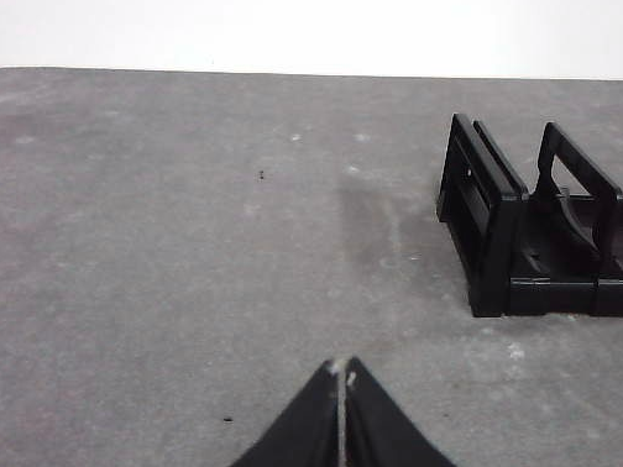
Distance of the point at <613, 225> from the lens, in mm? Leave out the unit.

301

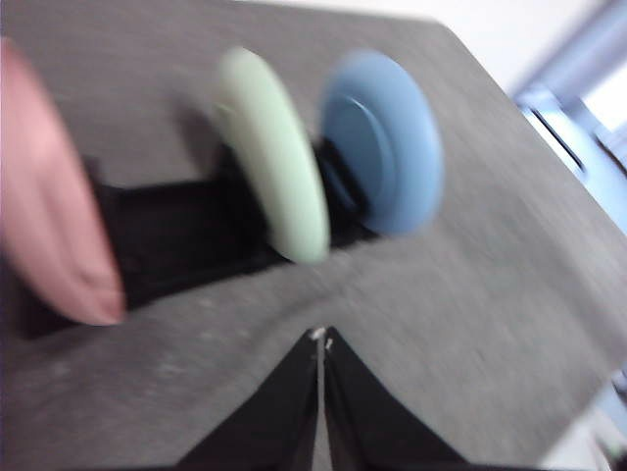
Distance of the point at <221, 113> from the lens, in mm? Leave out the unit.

383

